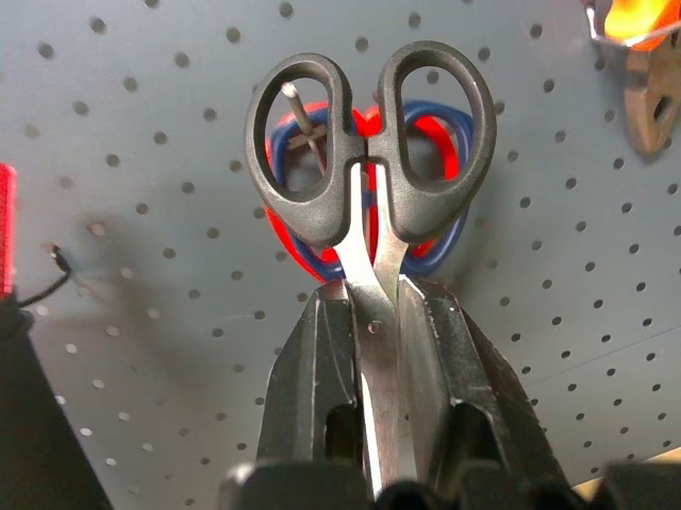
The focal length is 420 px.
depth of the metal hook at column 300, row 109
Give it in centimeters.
14.8cm.
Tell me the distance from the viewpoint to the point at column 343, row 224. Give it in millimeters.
96mm.
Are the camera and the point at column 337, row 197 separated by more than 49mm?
Yes.
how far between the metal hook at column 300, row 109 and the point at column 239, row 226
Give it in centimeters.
7.8cm.
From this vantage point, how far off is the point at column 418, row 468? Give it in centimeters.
7.9cm.
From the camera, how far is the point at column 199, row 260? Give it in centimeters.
21.1cm.
